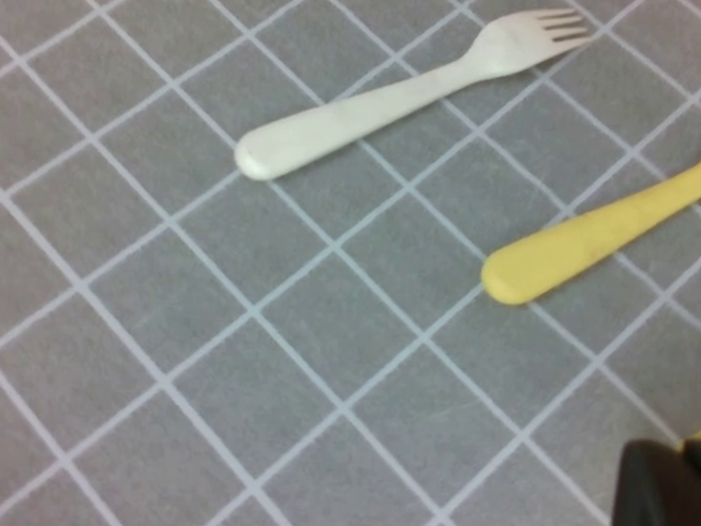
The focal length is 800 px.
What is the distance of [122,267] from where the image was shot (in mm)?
289

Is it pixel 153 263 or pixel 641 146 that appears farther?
pixel 641 146

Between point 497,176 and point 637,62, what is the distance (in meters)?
0.085

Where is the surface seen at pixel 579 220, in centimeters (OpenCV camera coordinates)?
(8.6, -1.6, 29.9)

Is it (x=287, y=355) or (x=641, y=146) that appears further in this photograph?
(x=641, y=146)

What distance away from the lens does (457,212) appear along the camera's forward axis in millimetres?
305

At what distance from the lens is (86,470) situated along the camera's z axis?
25.9 centimetres

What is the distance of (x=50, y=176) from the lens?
303 mm

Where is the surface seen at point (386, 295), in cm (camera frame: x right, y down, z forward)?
(1.3, 1.2, 28.9)

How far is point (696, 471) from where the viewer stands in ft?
0.334

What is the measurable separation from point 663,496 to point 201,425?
0.194 metres

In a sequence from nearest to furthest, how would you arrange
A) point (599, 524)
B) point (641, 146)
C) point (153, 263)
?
1. point (599, 524)
2. point (153, 263)
3. point (641, 146)

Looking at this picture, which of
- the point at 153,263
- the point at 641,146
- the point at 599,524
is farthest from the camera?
the point at 641,146

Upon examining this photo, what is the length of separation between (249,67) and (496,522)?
0.199 m

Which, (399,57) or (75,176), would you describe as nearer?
(75,176)

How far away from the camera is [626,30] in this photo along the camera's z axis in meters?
0.345

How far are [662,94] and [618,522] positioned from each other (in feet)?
0.848

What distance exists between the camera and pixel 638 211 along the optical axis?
30.2 centimetres

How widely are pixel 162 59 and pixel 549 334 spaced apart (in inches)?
7.38

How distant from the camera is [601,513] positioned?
0.261 m

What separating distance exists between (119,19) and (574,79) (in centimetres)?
18.9

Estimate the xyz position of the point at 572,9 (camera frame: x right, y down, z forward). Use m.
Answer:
(0.096, -0.109, 0.348)

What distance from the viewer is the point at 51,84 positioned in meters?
0.320
